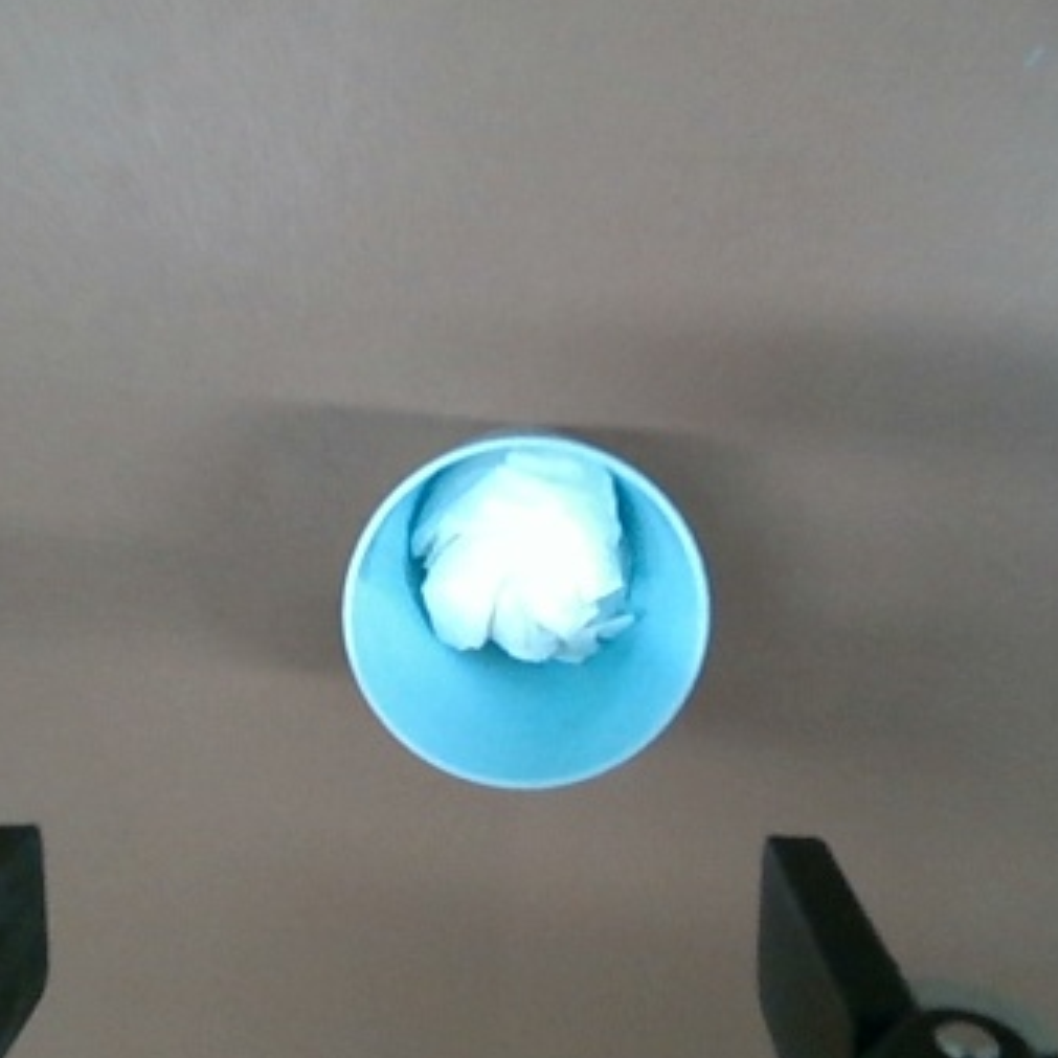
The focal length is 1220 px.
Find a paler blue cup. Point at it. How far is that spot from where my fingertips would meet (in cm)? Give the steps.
Where the fingertips would meet: at (404, 900), depth ≈ 16.4 cm
Paler blue cup: at (503, 723), depth ≈ 29.0 cm
Forward = object depth − fingertip depth = 29.0 − 16.4 = 12.6 cm
Right of the fingertips ≈ 1.6 cm
Down from the fingertips ≈ 0.5 cm
Distance = √(forward² + right² + down²) = √(12.6² + 1.6² + 0.5²) = 12.7 cm
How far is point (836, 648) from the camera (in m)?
0.34
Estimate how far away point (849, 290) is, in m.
0.32
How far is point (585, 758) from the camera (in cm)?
27.2
